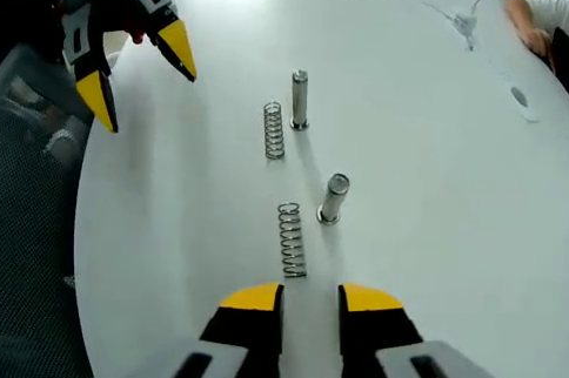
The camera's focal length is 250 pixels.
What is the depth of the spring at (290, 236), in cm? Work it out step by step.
Real size ≈ 5.3 cm
Endpoints: (287, 203), (295, 276)
Size in pixels = √((295 − 287)² + (276 − 203)²) = 73 px
Depth = focal length × real size / size in pixels = 250 × 5.3 / 73 = 18.2 cm
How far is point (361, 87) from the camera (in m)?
0.25
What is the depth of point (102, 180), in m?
0.18
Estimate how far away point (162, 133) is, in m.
0.21
